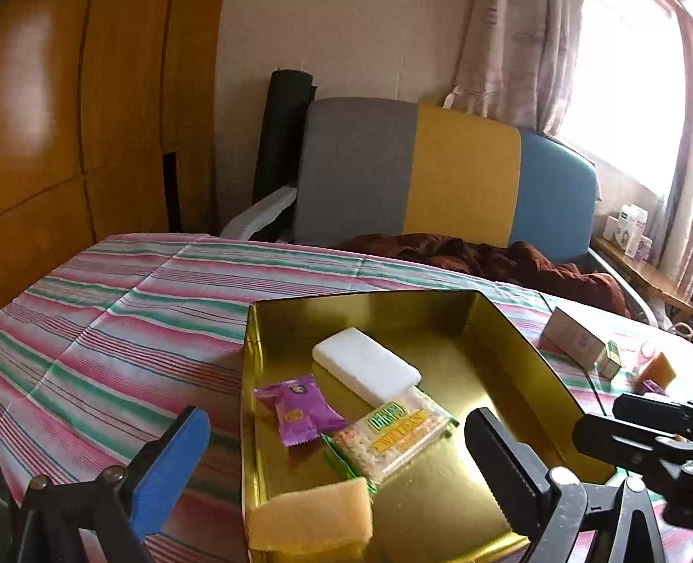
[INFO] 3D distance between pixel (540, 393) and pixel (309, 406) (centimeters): 22.9
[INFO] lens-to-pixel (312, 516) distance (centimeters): 12.3
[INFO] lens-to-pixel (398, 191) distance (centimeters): 99.0
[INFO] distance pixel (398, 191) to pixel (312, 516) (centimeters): 98.1
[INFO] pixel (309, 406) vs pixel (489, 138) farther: pixel (489, 138)
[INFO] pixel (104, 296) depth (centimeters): 37.8
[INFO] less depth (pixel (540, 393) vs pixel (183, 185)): pixel (540, 393)
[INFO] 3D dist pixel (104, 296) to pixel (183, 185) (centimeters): 87.0
